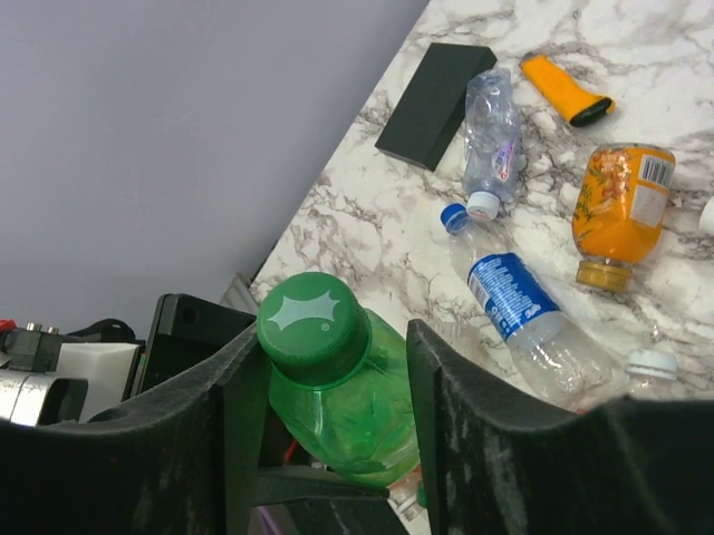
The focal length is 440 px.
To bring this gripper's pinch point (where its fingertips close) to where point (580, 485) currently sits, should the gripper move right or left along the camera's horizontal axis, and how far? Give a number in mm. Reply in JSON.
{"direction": "right", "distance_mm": 25}

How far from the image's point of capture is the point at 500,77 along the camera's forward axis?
490 mm

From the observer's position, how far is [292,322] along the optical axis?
0.122m

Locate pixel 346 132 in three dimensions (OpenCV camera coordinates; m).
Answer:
(-0.024, -0.235, 0.741)

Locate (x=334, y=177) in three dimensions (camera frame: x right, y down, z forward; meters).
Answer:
(-0.041, -0.145, 0.684)

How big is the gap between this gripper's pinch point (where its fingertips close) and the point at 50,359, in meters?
0.125

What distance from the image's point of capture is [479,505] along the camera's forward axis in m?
0.065

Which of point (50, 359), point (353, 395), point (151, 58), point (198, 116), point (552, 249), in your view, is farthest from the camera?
point (198, 116)

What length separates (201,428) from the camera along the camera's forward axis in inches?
2.92

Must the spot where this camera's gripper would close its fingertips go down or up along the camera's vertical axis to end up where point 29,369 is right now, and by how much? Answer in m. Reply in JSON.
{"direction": "down", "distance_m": 0.019}

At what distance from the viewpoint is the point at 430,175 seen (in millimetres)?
555

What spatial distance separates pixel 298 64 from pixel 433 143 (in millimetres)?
261

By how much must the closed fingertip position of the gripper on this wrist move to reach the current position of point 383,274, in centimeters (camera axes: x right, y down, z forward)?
(3.5, -1.4, 41.0)

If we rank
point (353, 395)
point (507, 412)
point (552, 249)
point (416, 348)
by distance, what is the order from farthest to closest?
point (552, 249) → point (353, 395) → point (416, 348) → point (507, 412)

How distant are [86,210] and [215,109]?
0.739 feet

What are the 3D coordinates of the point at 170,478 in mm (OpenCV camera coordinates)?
(-27, 30, 62)

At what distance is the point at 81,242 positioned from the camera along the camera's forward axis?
0.613 metres

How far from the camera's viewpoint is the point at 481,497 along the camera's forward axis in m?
0.062

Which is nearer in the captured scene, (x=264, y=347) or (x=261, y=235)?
(x=264, y=347)

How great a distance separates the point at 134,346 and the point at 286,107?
0.533 meters

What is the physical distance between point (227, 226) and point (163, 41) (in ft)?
0.916

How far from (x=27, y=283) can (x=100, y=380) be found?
0.529m

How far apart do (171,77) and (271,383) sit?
1.850 ft

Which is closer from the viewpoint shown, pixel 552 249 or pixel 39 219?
pixel 552 249

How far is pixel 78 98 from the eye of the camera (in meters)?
0.527

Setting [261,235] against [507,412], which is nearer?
[507,412]

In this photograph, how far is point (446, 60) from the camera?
55.4 cm
